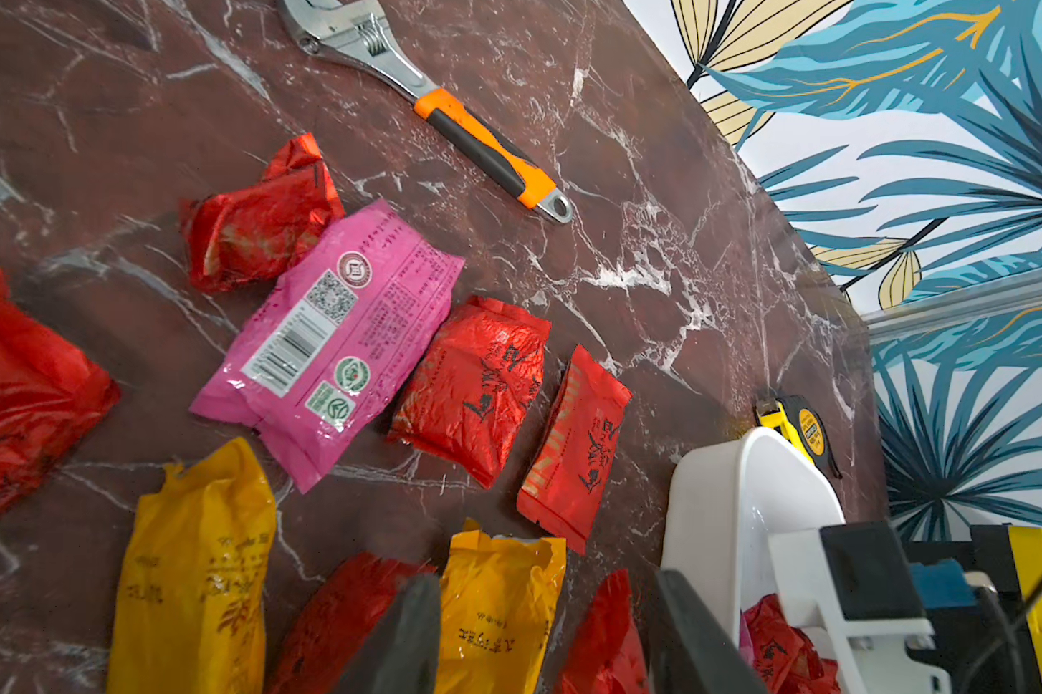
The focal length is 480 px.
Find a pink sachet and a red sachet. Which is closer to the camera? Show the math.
Pink sachet: pixel (322, 358), depth ≈ 18.8 cm
Red sachet: pixel (480, 372), depth ≈ 22.9 cm
Comparison: 18.8 < 22.9
Answer: pink sachet
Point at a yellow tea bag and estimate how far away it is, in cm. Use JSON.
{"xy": [183, 689], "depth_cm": 12.0}
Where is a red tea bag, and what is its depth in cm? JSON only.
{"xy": [566, 480], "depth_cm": 27.5}
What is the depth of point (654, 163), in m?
0.460
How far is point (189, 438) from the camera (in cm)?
17.9
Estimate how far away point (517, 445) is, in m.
0.276
